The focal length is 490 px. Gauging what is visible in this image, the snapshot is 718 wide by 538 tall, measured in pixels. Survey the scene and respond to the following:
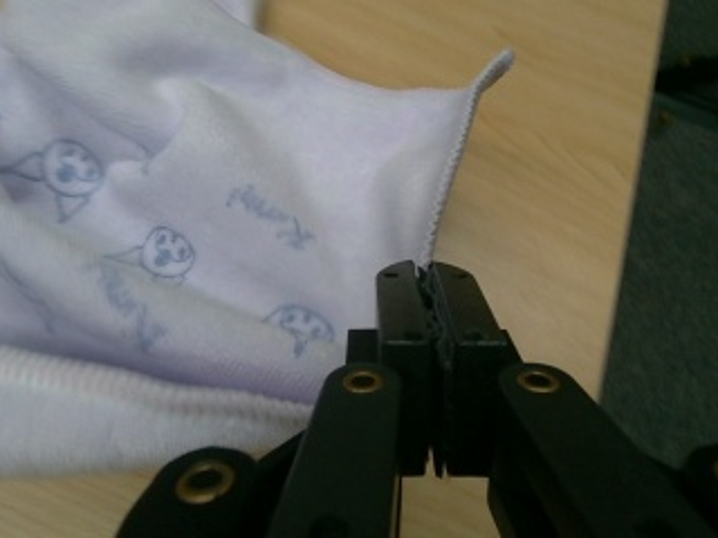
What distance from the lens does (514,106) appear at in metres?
0.22

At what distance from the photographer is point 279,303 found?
0.18 meters

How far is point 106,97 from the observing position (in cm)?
19.3

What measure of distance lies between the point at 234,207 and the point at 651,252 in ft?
2.84

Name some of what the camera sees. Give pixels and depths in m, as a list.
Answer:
- towel (185,189): 0.185 m

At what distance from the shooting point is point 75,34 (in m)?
0.20

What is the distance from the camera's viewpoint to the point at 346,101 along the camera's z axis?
0.660ft

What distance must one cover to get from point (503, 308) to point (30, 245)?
0.557 feet

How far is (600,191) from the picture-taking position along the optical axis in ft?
0.68

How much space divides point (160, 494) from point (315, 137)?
0.527 feet

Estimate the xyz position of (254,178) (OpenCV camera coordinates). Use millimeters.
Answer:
(-39, -34, 186)

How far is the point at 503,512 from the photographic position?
0.238ft

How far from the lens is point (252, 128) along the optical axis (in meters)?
0.20

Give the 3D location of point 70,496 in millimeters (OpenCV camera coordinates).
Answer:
(-85, 67, 146)

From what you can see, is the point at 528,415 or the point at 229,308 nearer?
the point at 528,415

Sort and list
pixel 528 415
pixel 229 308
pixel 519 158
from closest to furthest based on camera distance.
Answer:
1. pixel 528 415
2. pixel 229 308
3. pixel 519 158

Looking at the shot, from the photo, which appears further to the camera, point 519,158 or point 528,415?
point 519,158

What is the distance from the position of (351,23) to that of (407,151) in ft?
0.29
